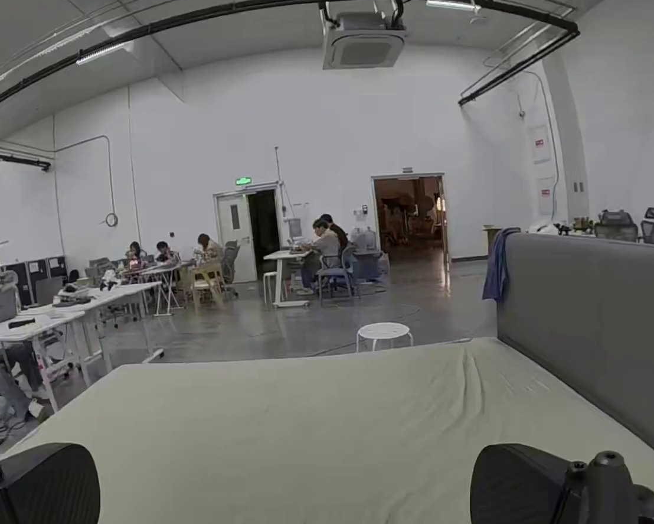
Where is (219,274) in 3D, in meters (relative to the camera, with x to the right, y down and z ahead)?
(-1.728, 0.200, 5.200)

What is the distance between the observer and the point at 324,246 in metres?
5.169

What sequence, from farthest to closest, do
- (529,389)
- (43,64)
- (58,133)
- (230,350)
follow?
(58,133)
(43,64)
(230,350)
(529,389)

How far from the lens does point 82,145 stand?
6792mm

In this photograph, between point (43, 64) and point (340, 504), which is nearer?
point (340, 504)

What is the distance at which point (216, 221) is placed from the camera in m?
7.200

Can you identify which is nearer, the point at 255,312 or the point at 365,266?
the point at 255,312

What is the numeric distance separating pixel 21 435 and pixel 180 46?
733.5cm

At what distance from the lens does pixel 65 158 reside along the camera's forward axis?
267.27 inches

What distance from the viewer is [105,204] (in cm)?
698.9

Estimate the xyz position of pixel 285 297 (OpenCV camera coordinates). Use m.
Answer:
(-0.636, 0.544, 5.103)

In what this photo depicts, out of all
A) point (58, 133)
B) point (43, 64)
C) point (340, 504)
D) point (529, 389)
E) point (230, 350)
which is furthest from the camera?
point (58, 133)

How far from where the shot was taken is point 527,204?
7.461 metres

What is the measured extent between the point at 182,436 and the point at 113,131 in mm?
8540

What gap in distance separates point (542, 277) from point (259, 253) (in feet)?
22.328

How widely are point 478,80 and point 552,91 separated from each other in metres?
1.769

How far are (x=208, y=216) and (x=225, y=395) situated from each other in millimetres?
6576

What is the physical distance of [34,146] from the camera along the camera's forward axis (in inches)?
262.21

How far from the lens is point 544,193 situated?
700.1 cm

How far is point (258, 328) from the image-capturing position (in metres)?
3.868

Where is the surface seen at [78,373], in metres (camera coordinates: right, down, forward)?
(-2.421, 1.074, 2.547)

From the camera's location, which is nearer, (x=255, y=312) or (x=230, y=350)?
(x=230, y=350)

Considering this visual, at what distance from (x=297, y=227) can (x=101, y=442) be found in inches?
256.25
